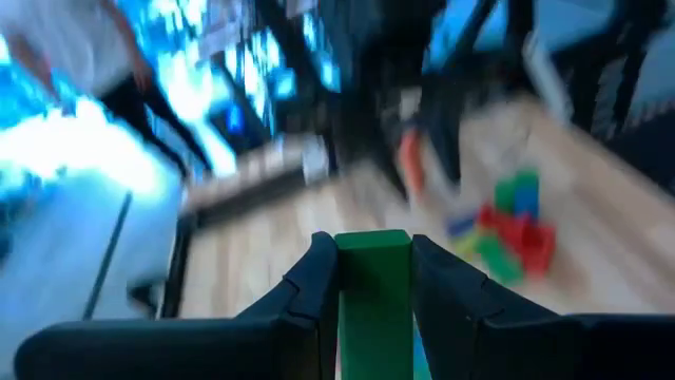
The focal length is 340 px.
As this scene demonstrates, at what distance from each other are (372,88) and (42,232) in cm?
361.2

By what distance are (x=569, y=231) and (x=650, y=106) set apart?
4.844 feet

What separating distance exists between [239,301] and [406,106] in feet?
1.454

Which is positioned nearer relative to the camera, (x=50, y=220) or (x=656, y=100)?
(x=656, y=100)

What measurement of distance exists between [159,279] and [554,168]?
697 millimetres

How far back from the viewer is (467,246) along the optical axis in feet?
1.528

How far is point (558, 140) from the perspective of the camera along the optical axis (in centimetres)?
54.6

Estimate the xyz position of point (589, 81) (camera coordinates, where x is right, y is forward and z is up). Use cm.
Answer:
(47.8, 65.1, 21.6)

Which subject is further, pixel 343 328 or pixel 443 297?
pixel 343 328

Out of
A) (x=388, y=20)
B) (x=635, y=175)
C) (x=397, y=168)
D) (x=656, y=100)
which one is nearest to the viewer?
(x=388, y=20)

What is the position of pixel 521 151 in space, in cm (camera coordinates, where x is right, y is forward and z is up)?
(29.6, 55.7, 6.9)

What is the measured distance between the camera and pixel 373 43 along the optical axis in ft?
0.769

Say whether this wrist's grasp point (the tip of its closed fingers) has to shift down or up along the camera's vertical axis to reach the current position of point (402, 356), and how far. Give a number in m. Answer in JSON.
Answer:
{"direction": "down", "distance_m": 0.029}

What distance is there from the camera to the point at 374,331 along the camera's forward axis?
0.329 feet

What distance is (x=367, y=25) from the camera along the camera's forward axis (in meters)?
0.232

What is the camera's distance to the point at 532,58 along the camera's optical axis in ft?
1.936

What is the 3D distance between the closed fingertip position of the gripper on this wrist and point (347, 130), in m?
0.143

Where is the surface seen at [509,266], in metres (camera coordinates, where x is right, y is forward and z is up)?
(0.210, 0.422, -0.090)

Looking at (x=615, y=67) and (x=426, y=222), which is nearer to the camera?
(x=426, y=222)

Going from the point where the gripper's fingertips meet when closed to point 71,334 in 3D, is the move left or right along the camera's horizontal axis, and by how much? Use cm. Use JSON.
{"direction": "left", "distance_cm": 3.8}

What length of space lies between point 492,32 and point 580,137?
0.744ft

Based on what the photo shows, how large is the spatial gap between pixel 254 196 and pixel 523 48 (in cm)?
57.7

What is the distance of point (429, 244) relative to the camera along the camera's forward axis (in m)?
0.097

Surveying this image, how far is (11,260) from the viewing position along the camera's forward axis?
106.48 inches

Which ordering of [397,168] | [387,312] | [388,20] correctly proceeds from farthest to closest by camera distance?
[397,168] → [388,20] → [387,312]

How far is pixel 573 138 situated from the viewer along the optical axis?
1.764 feet

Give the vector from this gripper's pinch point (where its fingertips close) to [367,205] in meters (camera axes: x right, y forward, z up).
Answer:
(0.037, 0.492, -0.001)
